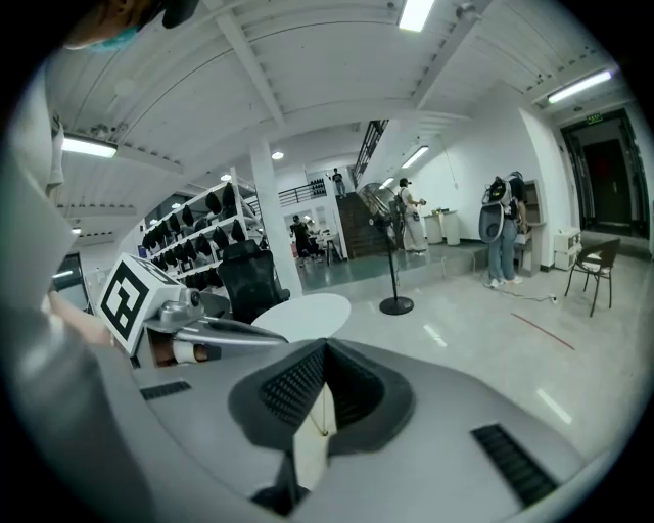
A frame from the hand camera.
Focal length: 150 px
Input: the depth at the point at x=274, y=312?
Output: 0.79 metres
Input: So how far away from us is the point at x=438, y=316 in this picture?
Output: 1.33 metres
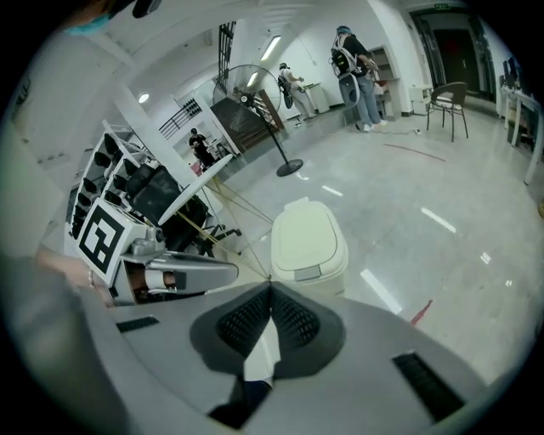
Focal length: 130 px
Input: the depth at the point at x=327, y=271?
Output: 0.28 metres
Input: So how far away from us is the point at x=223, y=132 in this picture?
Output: 2.94 metres
